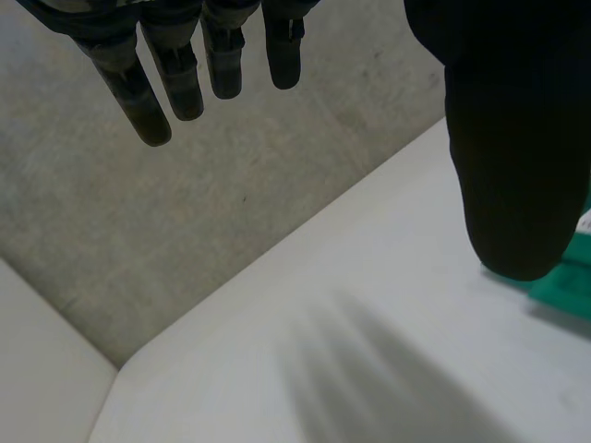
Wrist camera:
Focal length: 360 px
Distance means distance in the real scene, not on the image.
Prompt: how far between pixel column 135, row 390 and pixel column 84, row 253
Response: Just about 24.3 cm.

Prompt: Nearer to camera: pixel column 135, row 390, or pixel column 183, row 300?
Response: That would be pixel column 135, row 390.

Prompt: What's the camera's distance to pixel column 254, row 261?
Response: Its depth is about 65.4 cm.

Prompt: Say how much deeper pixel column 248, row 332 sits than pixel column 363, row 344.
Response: It's 14.4 cm farther away.

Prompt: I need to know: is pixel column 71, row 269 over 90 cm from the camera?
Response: no

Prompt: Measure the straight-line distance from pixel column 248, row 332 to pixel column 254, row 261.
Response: 22.9 cm or so.

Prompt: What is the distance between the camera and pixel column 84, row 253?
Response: 59.5 cm from the camera.

